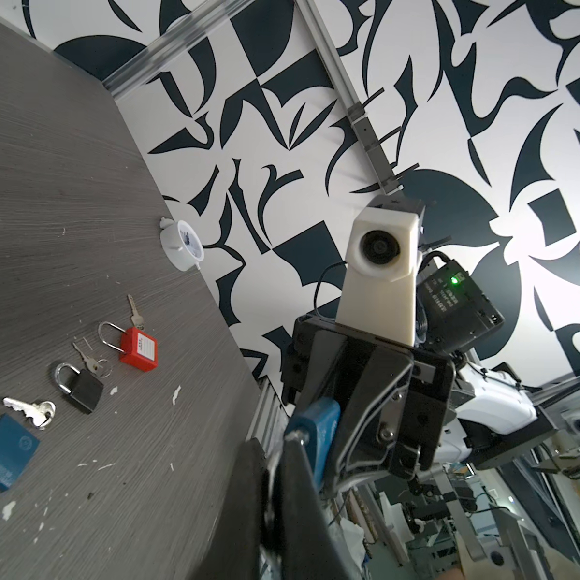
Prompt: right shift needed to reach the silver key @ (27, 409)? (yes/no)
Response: No.

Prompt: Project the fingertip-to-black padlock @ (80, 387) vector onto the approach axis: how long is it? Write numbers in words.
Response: Eighteen centimetres.

